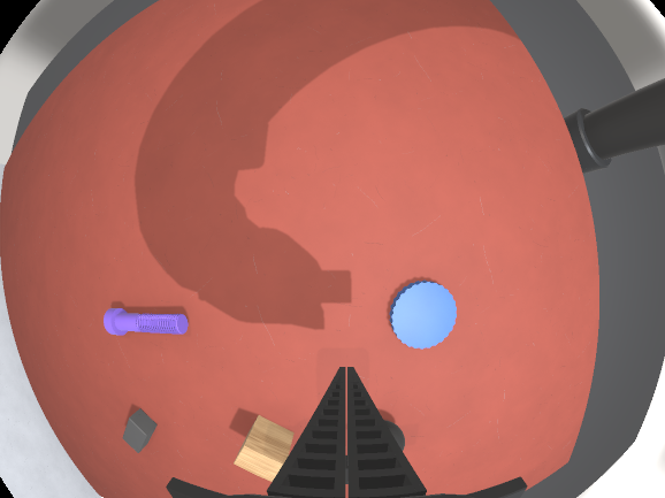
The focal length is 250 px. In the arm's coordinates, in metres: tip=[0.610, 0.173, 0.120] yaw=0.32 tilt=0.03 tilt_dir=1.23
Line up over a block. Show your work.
Block: at (265, 449)
Where the gripper would land: (345, 338)
Offset right in the picture ≈ -0.076 m
Offset up in the picture ≈ -0.101 m
Picture right, in the arm's axes = (cos(yaw), sin(yaw)) = (cos(0.32), sin(0.32)) = (0.949, 0.315)
Picture up, in the arm's axes = (-sin(yaw), cos(yaw)) = (-0.315, 0.949)
Move = offset right · picture right + offset up · picture up = -0.076 · (0.949, 0.315) + (-0.101) · (-0.315, 0.949) = (-0.040, -0.120) m
Target = tip + move = (0.610, 0.173) + (-0.040, -0.120) = (0.570, 0.053) m
Length of the move = √((-0.040)² + (-0.120)²) = 0.126 m
Lined up before the move (within 0.02 m)? 0.126 ≥ 0.02, so no
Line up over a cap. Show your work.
Cap: at (422, 314)
Where the gripper would land: (345, 338)
Offset right in the picture ≈ 0.067 m
Offset up in the picture ≈ 0.023 m
Picture right, in the arm's axes = (cos(yaw), sin(yaw)) = (cos(0.32), sin(0.32)) = (0.949, 0.315)
Picture up, in the arm's axes = (-sin(yaw), cos(yaw)) = (-0.315, 0.949)
Move = offset right · picture right + offset up · picture up = 0.067 · (0.949, 0.315) + 0.023 · (-0.315, 0.949) = (0.056, 0.043) m
Target = tip + move = (0.610, 0.173) + (0.056, 0.043) = (0.666, 0.216) m
Length of the move = √(0.056² + 0.043²) = 0.071 m
Lined up before the move (within 0.02 m)? 0.071 ≥ 0.02, so no
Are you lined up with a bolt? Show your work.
Bolt: at (144, 322)
Where the gripper would land: (345, 338)
Offset right in the picture ≈ -0.200 m
Offset up in the picture ≈ 0.011 m
Picture right, in the arm's axes = (cos(yaw), sin(yaw)) = (cos(0.32), sin(0.32)) = (0.949, 0.315)
Picture up, in the arm's axes = (-sin(yaw), cos(yaw)) = (-0.315, 0.949)
Move = offset right · picture right + offset up · picture up = -0.200 · (0.949, 0.315) + 0.011 · (-0.315, 0.949) = (-0.193, -0.053) m
Target = tip + move = (0.610, 0.173) + (-0.193, -0.053) = (0.417, 0.120) m
Length of the move = √((-0.193)² + (-0.053)²) = 0.200 m
Lined up (within 0.02 m)? 0.200 ≥ 0.02, so no
